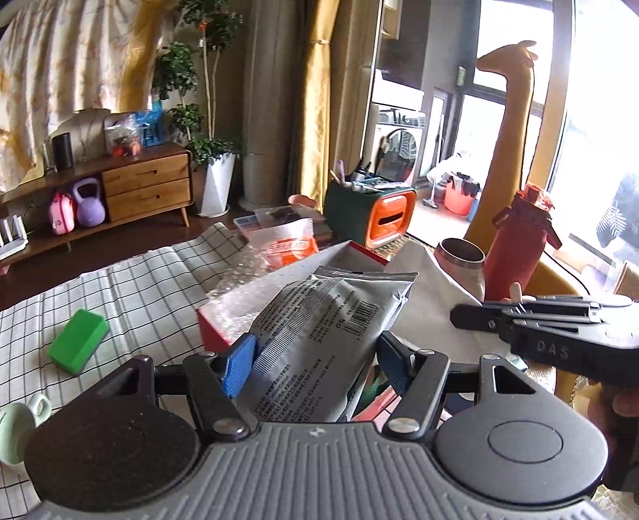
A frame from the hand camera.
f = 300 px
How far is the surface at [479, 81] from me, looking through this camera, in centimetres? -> 204.8 centimetres
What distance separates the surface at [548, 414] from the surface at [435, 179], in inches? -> 108.3 inches
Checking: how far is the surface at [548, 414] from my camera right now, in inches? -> 1.9 inches
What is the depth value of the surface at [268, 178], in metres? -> 1.753 metres
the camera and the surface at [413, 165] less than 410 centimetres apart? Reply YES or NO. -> YES
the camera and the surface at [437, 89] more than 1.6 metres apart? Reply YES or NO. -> YES
